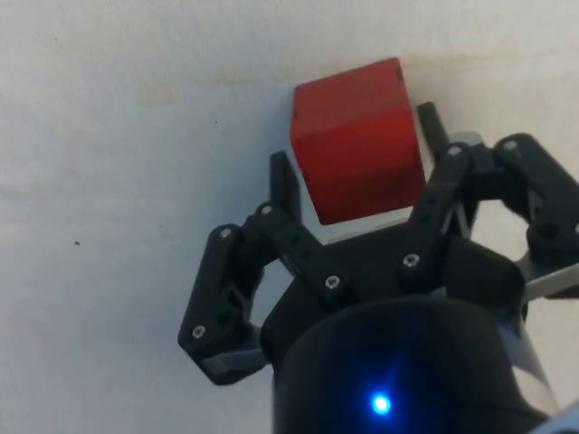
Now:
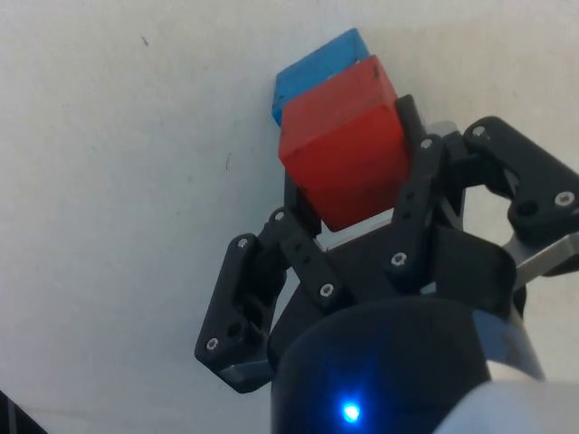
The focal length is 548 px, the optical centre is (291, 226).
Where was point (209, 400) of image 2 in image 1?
out of view
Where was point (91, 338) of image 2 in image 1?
out of view
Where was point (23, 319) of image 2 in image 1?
out of view
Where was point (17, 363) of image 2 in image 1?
out of view
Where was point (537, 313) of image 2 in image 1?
out of view
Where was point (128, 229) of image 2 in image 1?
out of view
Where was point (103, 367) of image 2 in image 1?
out of view
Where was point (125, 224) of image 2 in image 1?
out of view
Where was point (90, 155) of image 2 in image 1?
out of view
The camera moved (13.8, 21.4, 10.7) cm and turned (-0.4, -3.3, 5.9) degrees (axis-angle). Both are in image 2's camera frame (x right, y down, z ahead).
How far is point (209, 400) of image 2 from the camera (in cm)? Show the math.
Same point in image 1: out of view, so can't triangulate
Estimated depth: about 51.8 cm
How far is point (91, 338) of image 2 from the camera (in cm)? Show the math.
Same point in image 1: out of view, so can't triangulate
Estimated depth: about 46.5 cm
